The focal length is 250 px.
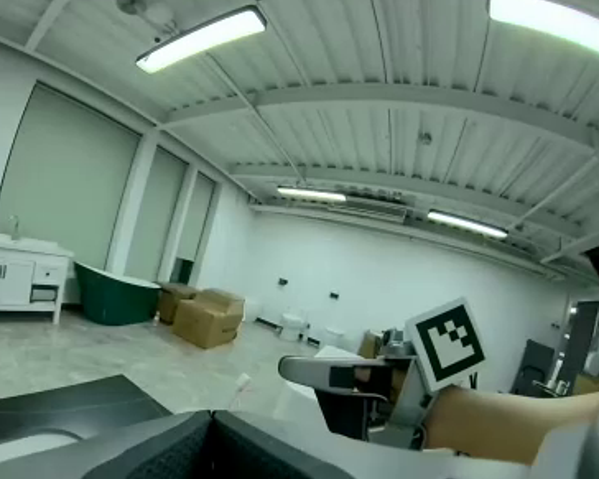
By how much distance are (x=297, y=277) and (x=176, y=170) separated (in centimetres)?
336.4

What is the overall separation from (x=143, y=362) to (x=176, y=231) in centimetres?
272.3

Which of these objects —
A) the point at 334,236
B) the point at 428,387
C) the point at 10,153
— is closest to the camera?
the point at 428,387

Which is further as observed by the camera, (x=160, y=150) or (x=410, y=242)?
(x=410, y=242)

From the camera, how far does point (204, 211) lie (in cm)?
492.8

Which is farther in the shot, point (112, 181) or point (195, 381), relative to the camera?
point (112, 181)

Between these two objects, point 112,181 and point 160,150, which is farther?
point 160,150

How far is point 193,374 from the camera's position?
2005 mm

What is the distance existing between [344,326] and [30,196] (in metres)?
5.699

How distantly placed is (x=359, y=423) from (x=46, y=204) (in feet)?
11.486

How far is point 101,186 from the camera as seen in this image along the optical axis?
269.6 cm

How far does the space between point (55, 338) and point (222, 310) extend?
6.974 ft

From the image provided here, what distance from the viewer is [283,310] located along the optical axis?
18.181ft

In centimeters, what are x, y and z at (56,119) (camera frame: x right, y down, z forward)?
(-264.3, -165.0, 195.6)

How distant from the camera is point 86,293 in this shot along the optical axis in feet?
7.006

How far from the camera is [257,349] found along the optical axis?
356.5 centimetres

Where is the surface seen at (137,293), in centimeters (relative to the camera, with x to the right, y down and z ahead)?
(-201.2, 64.4, 261.3)

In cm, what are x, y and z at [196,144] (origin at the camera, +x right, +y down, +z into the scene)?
(-163.8, -170.2, 398.1)

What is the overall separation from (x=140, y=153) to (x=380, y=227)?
4.502m

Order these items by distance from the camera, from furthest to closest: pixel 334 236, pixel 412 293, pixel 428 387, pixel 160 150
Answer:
pixel 334 236 → pixel 412 293 → pixel 160 150 → pixel 428 387

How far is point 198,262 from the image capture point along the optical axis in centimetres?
484.4

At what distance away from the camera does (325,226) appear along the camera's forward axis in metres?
5.809

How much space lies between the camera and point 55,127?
1954 millimetres
